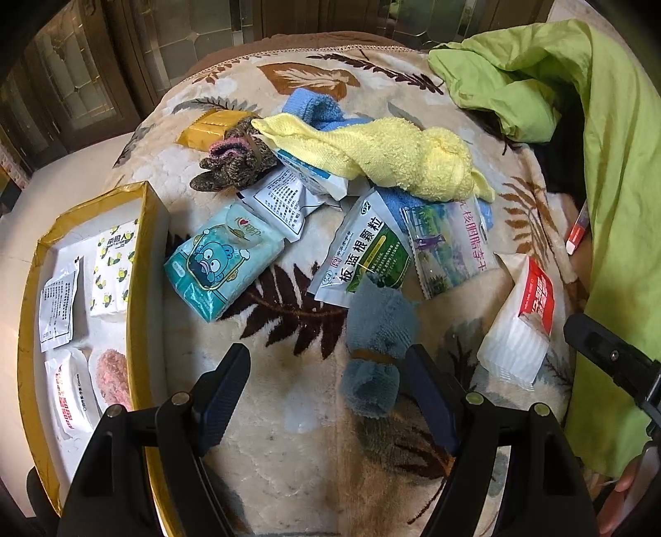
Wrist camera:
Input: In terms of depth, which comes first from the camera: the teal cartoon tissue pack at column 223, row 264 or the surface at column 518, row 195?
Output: Of the teal cartoon tissue pack at column 223, row 264 and the surface at column 518, row 195, nearest the camera position is the teal cartoon tissue pack at column 223, row 264.
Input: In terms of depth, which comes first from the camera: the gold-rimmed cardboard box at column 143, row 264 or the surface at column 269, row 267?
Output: Of the gold-rimmed cardboard box at column 143, row 264 and the surface at column 269, row 267, nearest the camera position is the gold-rimmed cardboard box at column 143, row 264.
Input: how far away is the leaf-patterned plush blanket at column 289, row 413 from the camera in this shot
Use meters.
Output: The distance from the camera to the leaf-patterned plush blanket at column 289, row 413 is 0.141m.
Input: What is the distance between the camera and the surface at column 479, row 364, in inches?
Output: The distance from the camera to the surface at column 479, row 364 is 6.3in.
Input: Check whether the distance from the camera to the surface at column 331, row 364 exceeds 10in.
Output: No
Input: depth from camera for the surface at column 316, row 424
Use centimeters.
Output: The range from the camera to the surface at column 316, row 424 is 13.9cm.
